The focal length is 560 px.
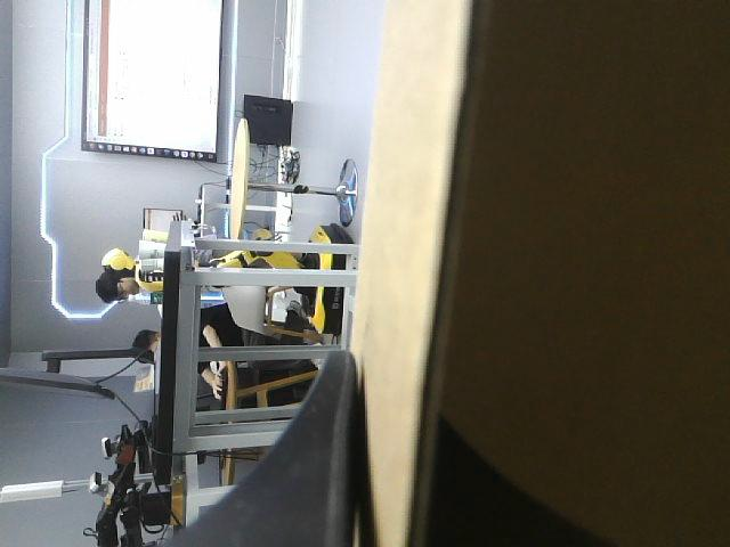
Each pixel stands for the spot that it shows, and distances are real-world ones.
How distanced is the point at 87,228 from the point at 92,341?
1207mm

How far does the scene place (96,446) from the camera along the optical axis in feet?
13.936

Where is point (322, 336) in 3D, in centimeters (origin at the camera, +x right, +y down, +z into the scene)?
(-29.4, 70.3, 433.3)

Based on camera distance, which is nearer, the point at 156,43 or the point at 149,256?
the point at 149,256

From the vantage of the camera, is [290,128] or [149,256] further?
[290,128]

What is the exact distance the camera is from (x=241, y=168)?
3.531m

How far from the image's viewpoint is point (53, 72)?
240.10 inches

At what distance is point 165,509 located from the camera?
215.6 cm

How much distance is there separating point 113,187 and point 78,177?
36.0cm

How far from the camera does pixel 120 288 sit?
12.152 feet

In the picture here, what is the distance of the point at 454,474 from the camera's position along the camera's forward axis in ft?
0.237

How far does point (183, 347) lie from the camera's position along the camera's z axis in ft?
6.655

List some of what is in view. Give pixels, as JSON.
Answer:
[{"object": "board", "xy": [570, 228]}]

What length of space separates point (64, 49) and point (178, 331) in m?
5.413

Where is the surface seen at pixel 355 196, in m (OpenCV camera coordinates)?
(-0.038, -0.361, 4.135)

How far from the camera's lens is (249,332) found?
16.176ft

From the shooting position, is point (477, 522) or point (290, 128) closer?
point (477, 522)

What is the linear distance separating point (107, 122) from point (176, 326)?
5071mm
